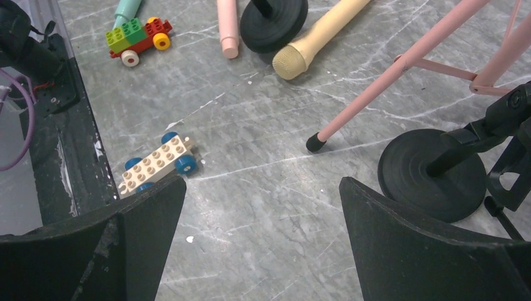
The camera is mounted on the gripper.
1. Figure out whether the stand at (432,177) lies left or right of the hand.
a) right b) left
a
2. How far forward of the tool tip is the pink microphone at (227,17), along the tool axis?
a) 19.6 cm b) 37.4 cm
b
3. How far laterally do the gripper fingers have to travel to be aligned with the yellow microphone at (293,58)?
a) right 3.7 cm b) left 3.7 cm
a
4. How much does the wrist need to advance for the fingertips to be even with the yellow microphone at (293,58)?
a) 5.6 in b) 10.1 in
b
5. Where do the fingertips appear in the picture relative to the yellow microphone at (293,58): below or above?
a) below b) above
a
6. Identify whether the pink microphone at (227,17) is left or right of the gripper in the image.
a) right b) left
b
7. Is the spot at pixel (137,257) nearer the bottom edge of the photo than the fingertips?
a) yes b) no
a
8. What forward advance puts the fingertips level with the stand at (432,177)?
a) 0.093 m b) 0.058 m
a
